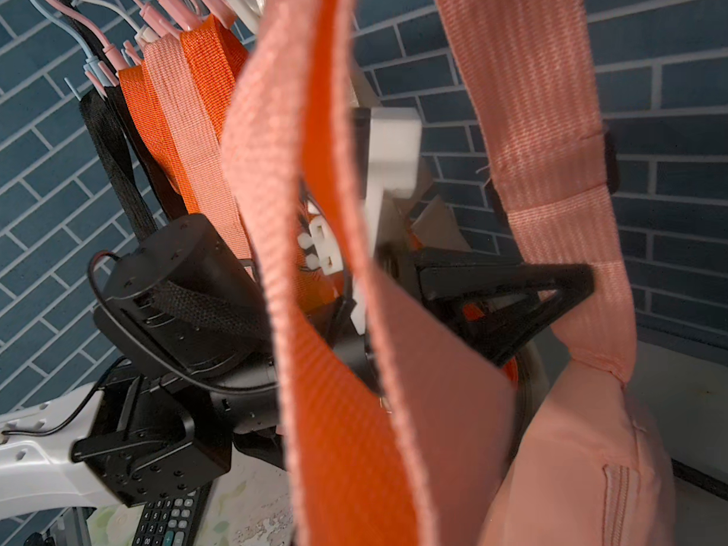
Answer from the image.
Can you tell me whether the spot at (136, 278) or the spot at (437, 76) is closer to the camera? Format: JSON -> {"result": "spot at (136, 278)"}
What is the depth separation between the spot at (192, 133) and the spot at (23, 63), the farther of the two, in meters? Format: JSON -> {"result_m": 0.240}
I'm trying to figure out if the spot at (159, 323) or the spot at (401, 51) is closer to the camera. Which? Format: JSON -> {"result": "spot at (159, 323)"}
depth of the spot at (6, 23)
[meters] Format: JSON -> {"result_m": 0.516}
Using depth, how far is the spot at (136, 278) from the spot at (192, 133), in meters? Format: JSON -> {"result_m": 0.156}
How far off is the spot at (401, 51) from the spot at (6, 23), in meters? Format: JSON -> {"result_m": 0.542}
